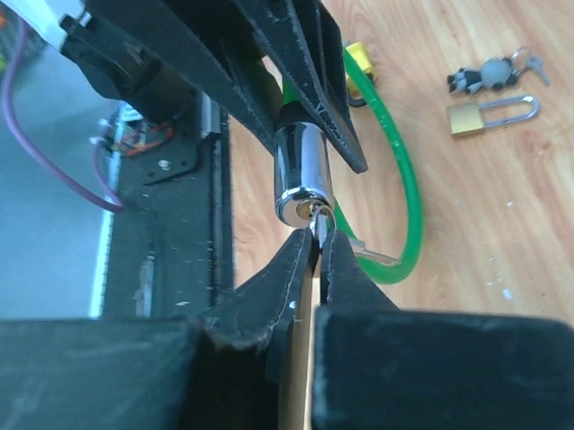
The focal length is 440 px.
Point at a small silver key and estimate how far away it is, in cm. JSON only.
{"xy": [533, 62], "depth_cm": 38.4}
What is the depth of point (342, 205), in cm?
38.2
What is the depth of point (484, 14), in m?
0.43
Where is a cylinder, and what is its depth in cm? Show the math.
Pixel: (303, 179)
Opposite edges: (275, 174), (329, 173)
Size in the image = sqrt((329 - 275)^2 + (174 - 173)^2) = 54 px
Real size: about 2.0 cm
Distance from the camera = focal length * real size / size in the image = 440 * 2.0 / 54 = 16.3 cm
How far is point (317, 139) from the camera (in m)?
0.17
